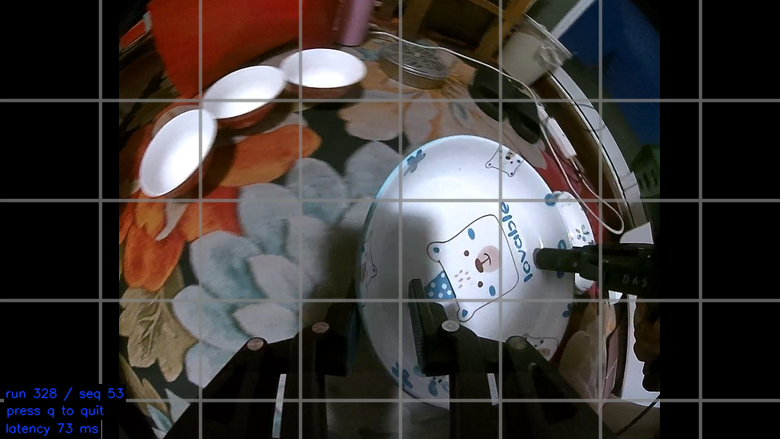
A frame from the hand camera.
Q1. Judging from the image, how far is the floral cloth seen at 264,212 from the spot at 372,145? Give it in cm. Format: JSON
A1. {"value_cm": 15.2}

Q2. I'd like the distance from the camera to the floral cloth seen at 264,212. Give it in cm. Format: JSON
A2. {"value_cm": 19.9}

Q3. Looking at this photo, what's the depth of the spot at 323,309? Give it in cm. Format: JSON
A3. {"value_cm": 18.6}

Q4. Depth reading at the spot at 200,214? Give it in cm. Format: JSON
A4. {"value_cm": 17.4}

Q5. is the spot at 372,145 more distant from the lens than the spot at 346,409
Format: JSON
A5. {"value": true}

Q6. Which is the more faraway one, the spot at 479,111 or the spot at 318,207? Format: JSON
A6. {"value": "spot at 479,111"}

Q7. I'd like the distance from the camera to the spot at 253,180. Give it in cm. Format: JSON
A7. {"value_cm": 20.6}

